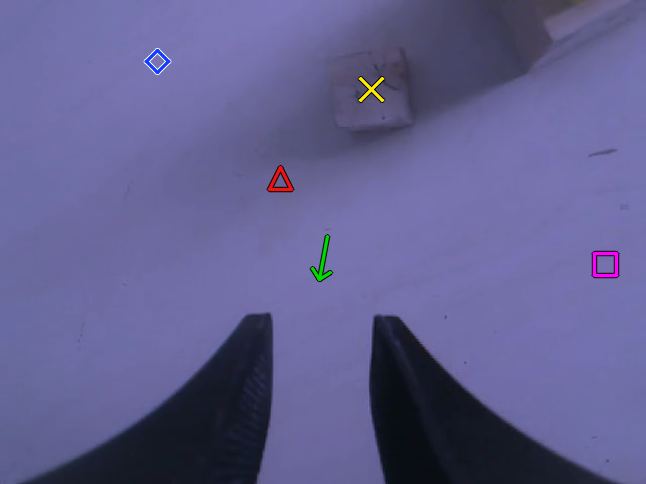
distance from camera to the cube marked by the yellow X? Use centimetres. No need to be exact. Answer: 27 centimetres
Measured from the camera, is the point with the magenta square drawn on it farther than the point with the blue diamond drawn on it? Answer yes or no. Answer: no
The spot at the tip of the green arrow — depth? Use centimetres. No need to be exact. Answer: 33 centimetres
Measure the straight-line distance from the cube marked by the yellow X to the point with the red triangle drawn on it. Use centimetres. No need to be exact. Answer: 9 centimetres
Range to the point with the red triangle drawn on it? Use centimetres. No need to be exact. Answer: 33 centimetres
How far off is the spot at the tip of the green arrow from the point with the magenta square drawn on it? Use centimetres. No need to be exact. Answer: 17 centimetres
